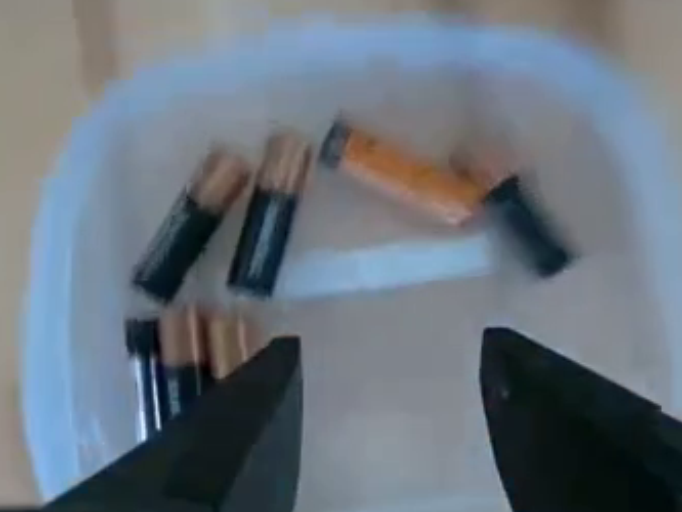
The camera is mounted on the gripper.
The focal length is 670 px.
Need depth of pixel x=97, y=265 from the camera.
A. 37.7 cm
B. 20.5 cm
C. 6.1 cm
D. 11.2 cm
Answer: B
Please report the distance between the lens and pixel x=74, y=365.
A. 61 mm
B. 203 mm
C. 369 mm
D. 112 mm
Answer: B
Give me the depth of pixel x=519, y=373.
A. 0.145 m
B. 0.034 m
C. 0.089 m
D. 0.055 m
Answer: C
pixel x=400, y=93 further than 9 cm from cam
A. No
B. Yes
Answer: B
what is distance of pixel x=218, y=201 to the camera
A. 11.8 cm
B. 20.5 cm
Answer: B
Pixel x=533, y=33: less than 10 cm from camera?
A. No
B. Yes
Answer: A
